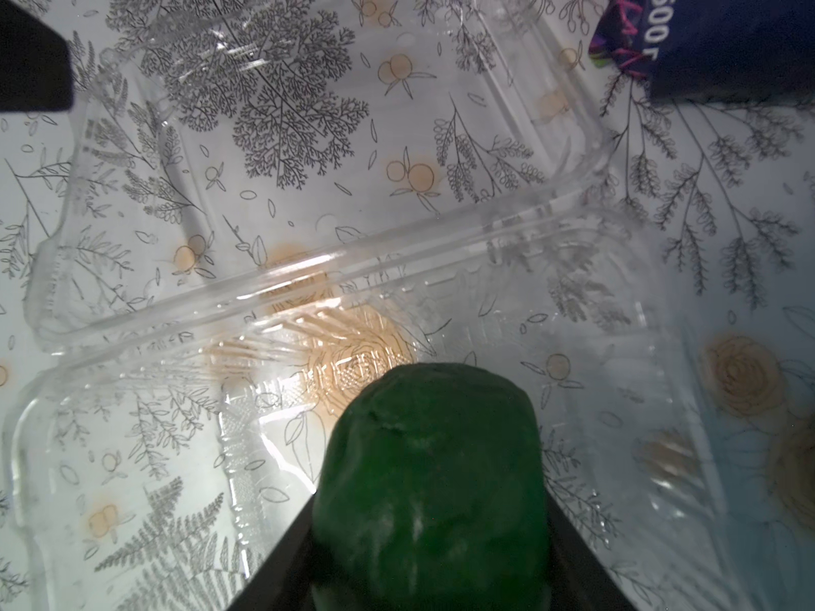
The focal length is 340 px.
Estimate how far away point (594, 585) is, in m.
0.062
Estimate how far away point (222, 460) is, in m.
0.139
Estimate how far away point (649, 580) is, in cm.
12.2
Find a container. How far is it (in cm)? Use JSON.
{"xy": [224, 302], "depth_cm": 14.5}
